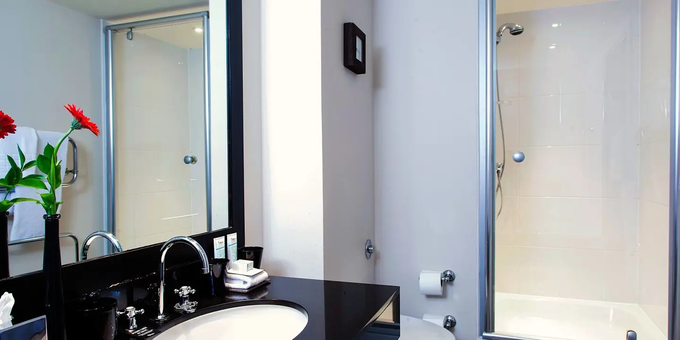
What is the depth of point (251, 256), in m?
1.33
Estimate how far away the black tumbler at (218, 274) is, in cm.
112.7
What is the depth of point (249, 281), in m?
1.15
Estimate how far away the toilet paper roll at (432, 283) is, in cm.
215.6
